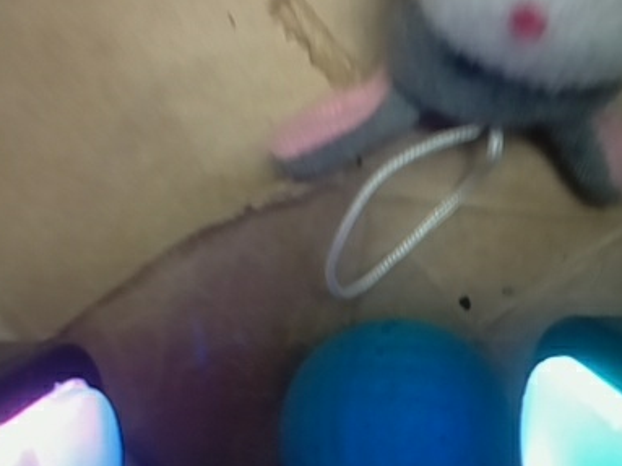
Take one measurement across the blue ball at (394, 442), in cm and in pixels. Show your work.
Physical span ≈ 3.6 cm
Edges: (281, 442), (504, 442)
Span in pixels = 504 - 281 = 223 px
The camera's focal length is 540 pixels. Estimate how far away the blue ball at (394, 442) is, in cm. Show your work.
Distance = focal length · physical span / span in pixels = 540 · 3.6 / 223 = 8.7 cm
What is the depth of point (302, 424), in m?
0.087
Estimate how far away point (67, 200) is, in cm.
11.0
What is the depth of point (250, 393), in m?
0.110
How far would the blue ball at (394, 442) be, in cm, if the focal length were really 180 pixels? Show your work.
Distance = focal length · physical span / span in pixels = 180 · 3.6 / 223 = 2.9 cm
